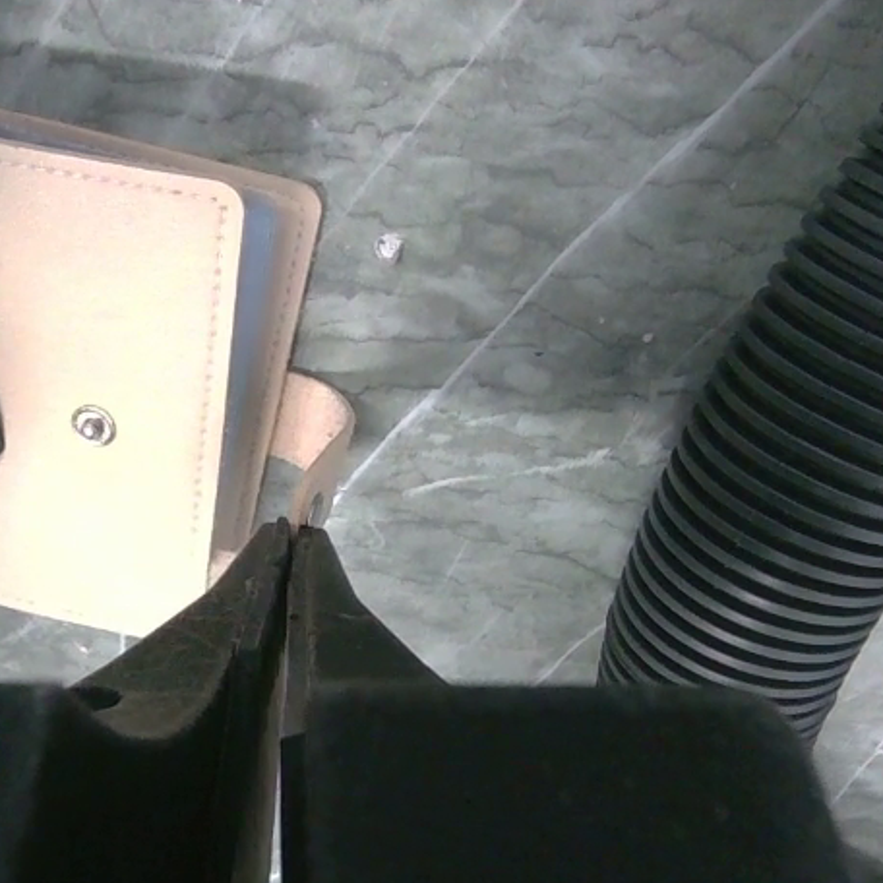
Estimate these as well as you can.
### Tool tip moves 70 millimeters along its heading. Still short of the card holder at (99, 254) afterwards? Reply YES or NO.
NO

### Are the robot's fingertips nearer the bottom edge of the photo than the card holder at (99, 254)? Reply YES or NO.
YES

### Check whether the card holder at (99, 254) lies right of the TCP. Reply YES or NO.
NO

